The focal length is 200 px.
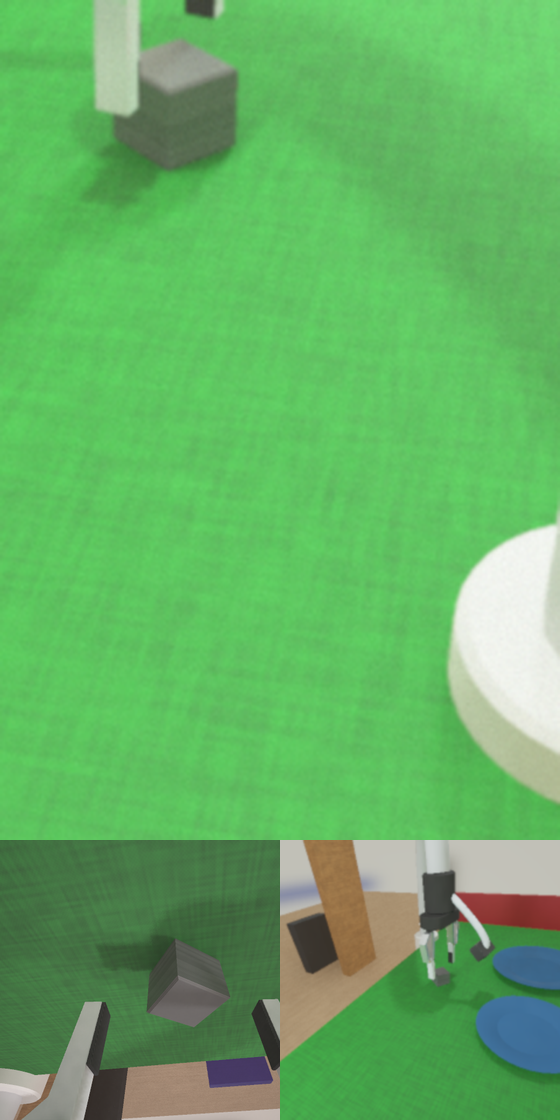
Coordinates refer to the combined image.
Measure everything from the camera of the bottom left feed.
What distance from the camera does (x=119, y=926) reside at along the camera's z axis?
0.120 meters

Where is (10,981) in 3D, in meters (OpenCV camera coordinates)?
(-0.091, 0.001, 0.163)

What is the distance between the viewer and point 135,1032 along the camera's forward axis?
20.5cm

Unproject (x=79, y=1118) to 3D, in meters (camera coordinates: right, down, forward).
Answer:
(-0.022, 0.052, 0.080)

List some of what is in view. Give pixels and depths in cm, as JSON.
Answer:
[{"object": "cube", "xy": [186, 985], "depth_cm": 10.0}]

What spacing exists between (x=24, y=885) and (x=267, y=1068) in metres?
1.805

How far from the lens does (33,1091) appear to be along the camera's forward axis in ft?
0.963

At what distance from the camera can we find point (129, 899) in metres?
0.108

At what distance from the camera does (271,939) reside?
11.4cm

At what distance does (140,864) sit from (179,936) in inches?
1.75

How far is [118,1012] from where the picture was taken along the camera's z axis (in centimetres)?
18.2

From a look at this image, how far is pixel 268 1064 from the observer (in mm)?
2007

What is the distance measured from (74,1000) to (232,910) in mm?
136

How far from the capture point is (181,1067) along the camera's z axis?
215.6 cm
